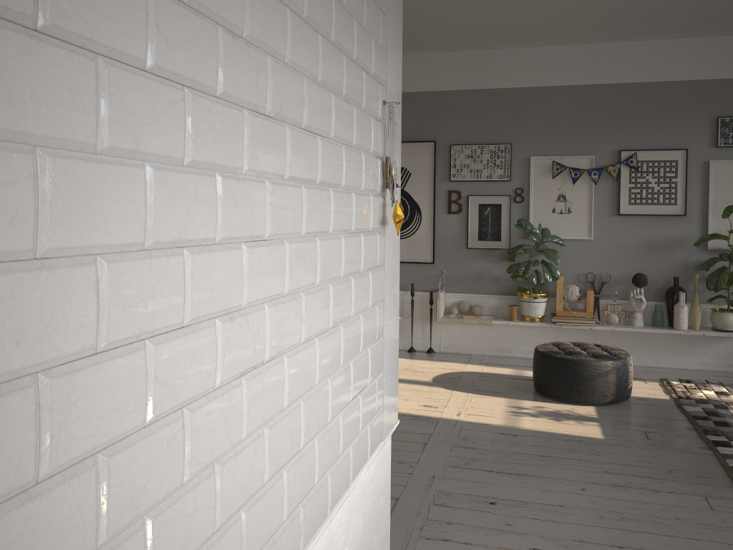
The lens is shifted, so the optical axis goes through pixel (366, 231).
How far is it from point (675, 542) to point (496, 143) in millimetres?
4155

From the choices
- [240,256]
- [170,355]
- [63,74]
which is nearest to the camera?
[63,74]

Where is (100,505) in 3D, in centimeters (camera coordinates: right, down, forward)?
(-32, 33, 77)

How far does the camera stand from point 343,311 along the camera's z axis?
1.70 meters

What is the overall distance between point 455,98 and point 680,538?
4.48m

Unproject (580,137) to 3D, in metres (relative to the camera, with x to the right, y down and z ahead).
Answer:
(2.03, -0.90, 6.00)

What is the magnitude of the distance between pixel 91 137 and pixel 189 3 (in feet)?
1.03

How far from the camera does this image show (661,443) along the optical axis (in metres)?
3.84

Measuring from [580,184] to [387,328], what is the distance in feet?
14.2

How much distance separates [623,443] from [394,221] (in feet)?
8.77

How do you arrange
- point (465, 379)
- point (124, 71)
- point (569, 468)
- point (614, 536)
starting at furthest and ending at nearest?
point (465, 379)
point (569, 468)
point (614, 536)
point (124, 71)

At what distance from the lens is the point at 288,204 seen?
131cm

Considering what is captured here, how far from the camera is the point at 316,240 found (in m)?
1.50

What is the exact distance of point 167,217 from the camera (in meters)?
0.89

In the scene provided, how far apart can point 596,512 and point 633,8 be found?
12.4 feet

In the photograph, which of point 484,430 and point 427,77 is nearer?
point 484,430

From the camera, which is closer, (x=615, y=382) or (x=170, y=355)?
(x=170, y=355)

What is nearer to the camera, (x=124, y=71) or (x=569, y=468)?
(x=124, y=71)

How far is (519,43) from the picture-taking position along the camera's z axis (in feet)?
19.5

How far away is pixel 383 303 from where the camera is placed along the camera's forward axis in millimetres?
2152

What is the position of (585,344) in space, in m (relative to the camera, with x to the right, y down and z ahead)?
(1.77, 0.91, 5.10)

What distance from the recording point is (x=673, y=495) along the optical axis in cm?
312

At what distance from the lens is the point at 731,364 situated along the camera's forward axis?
569 centimetres
